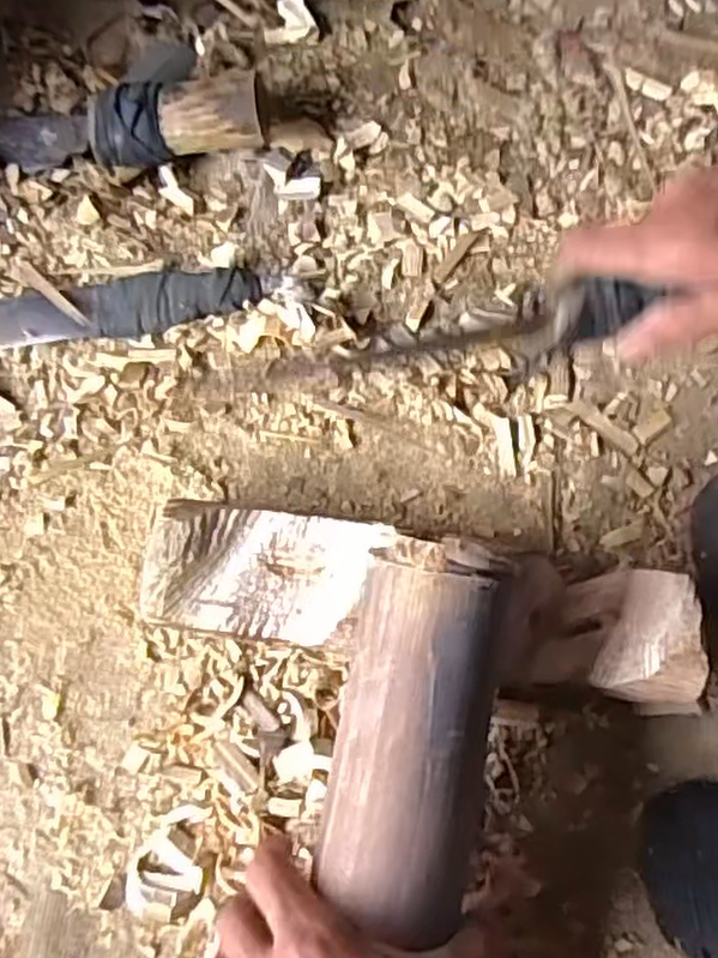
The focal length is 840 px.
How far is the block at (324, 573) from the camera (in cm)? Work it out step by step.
Edges: (142, 563), (707, 653)
Real size: about 32.9 cm
Size in pixels = sqrt((707 - 142)^2 + (653 - 563)^2) = 572 px
Distance = focal length * real size / size in pixels = 840 * 32.9 / 572 = 48.3 cm
